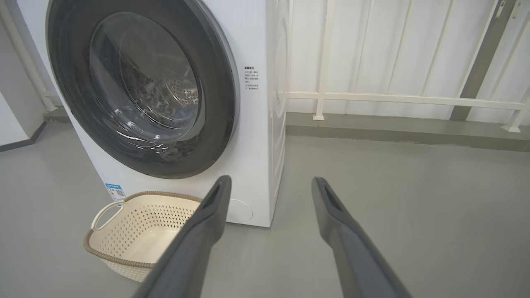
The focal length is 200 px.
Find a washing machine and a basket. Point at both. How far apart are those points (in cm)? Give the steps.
Washing machine: pixel (166, 67), depth ≈ 46.0 cm
Basket: pixel (129, 241), depth ≈ 59.8 cm
Offset across the image ≈ 49.8 cm
Depth offset = 59.8 − 46.0 = 13.8 cm
Distance = √(offset across the image² + depth offset²) = √(49.8² + 13.8²) = 51.7 cm
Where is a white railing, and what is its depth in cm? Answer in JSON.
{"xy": [470, 102], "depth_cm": 96.0}
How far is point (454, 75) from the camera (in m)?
0.976
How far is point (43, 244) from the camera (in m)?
0.590
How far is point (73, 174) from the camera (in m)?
0.931
